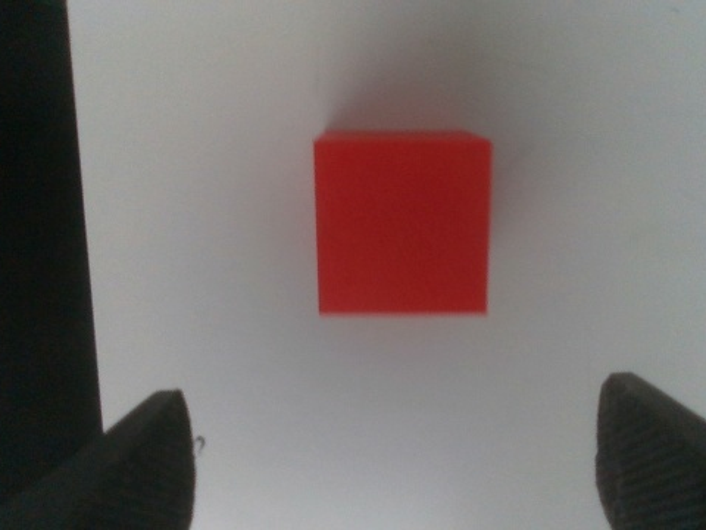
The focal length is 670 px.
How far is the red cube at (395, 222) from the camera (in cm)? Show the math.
True size: about 4.6 cm
Opposite edges: (315, 222), (490, 222)
Apparent size = 490 - 315 = 175 px
Distance = focal length * true size / apparent size = 670 * 4.6 / 175 = 17.6 cm
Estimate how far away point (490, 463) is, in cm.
25.2
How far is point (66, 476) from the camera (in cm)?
8.9
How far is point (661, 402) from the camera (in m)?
0.104
